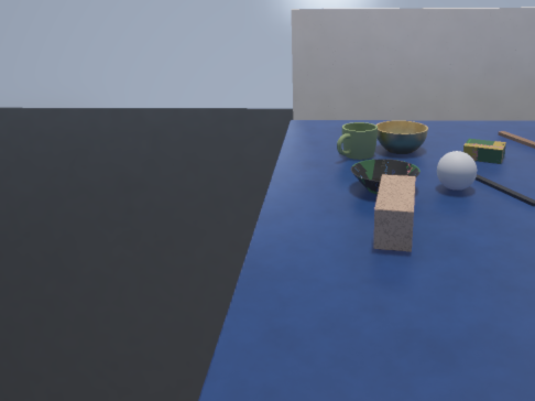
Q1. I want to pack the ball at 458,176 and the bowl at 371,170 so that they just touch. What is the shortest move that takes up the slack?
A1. 2.9 cm

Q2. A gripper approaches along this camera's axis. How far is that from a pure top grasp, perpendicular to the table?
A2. 68°

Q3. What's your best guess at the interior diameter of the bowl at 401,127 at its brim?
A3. 10.3 cm

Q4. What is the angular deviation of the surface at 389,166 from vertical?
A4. 39°

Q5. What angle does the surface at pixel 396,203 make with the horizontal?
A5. 0°

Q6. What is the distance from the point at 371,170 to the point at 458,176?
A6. 15.7 cm

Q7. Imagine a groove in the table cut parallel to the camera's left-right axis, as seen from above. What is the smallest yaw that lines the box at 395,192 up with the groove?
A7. 75°

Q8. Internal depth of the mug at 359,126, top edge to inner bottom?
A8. 5.4 cm

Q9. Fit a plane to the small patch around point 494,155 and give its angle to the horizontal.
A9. 90°

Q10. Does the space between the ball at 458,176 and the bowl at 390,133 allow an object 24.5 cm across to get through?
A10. nope

